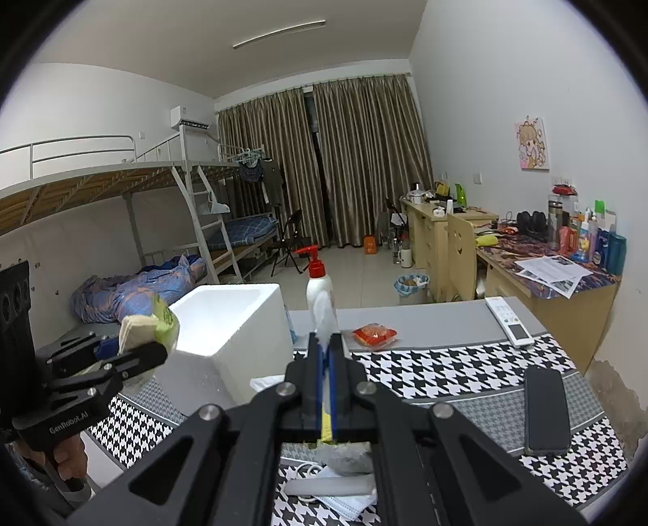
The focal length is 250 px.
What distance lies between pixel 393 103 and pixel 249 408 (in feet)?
13.33

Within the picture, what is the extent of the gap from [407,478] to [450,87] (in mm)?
2830

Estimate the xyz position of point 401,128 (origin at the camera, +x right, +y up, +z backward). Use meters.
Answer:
(1.147, 2.201, -3.110)

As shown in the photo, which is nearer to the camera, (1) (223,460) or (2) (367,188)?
(1) (223,460)

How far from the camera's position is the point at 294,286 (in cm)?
270.9

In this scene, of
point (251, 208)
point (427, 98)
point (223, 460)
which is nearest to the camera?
point (223, 460)

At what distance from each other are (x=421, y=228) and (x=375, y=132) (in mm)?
1922

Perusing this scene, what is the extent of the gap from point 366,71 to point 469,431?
429.5 centimetres

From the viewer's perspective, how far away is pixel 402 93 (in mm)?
2875

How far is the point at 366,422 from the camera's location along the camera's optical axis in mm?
67

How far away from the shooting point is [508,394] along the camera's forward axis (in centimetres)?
26.3

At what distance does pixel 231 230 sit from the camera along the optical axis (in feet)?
11.18

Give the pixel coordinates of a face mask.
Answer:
(344, 502)

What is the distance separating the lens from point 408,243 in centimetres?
283.5

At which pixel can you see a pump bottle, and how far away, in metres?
[318,283], 0.408 metres

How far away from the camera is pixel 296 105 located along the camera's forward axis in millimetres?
3208

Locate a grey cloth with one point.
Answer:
[348,457]

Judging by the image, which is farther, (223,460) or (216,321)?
(216,321)

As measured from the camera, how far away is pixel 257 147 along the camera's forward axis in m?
3.54

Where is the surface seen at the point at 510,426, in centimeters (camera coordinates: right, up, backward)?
(24.7, -19.8, -21.3)

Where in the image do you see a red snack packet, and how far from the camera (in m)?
(375, 334), 0.445 m

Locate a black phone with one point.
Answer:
(547, 409)

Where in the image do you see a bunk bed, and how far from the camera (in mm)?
[133, 226], 2071 mm
